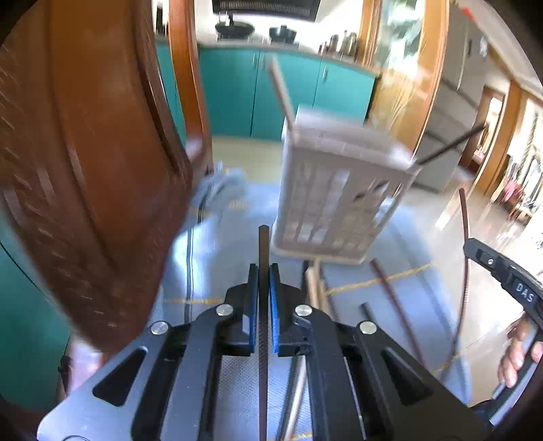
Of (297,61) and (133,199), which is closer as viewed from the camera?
(133,199)

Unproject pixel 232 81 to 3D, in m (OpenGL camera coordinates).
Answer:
(-0.242, 1.135, -1.447)

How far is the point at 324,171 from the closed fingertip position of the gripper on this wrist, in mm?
121

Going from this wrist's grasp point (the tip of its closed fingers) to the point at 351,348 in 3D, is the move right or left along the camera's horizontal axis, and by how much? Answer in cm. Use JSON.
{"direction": "right", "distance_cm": 3.3}

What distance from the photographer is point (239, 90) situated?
1500mm

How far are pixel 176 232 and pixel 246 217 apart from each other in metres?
0.131

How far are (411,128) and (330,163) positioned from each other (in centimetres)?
122.2

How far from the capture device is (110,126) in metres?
0.108

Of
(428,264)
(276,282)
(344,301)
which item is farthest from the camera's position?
(428,264)

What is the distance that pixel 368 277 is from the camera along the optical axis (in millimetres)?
260

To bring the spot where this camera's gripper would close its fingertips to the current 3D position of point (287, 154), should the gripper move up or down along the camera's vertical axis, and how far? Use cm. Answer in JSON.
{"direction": "up", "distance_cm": 9.6}

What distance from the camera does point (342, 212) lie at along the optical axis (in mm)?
227

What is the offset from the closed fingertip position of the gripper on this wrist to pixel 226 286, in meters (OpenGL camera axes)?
(-0.041, -0.043, -0.101)

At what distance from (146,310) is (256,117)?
71.00 inches

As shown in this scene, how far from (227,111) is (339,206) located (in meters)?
1.720

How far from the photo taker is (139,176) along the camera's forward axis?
152 mm

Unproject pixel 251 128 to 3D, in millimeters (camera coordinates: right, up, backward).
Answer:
(-97, 801, -1736)

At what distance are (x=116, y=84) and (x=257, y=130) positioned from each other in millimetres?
1782

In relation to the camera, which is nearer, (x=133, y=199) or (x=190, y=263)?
(x=133, y=199)

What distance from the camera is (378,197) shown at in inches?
8.03

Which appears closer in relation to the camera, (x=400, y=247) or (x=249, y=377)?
(x=249, y=377)

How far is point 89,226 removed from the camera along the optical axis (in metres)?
0.096

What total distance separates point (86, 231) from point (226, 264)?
0.180 m

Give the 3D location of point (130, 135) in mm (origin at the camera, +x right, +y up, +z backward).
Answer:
(-105, 67, -133)

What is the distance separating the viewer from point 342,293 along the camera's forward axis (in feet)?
0.790

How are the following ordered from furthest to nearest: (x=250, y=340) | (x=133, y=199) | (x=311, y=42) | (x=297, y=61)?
(x=311, y=42)
(x=297, y=61)
(x=133, y=199)
(x=250, y=340)

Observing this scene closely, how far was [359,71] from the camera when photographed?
4.222 ft
